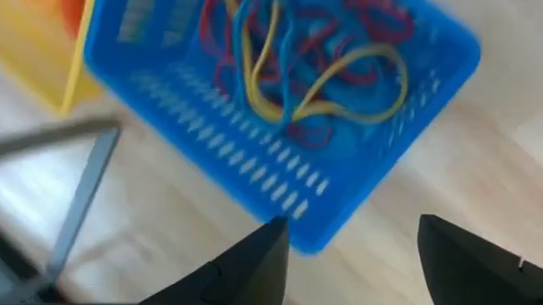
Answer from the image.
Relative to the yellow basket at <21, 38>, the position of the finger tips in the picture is lower.
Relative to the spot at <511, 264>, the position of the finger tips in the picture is higher.
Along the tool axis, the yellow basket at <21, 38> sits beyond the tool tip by 5.1 inches.
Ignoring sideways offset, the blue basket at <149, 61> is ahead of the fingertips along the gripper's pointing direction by 4.2 inches.
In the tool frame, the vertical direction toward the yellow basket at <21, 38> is up.
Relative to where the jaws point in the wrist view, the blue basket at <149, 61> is 1.7 inches up.
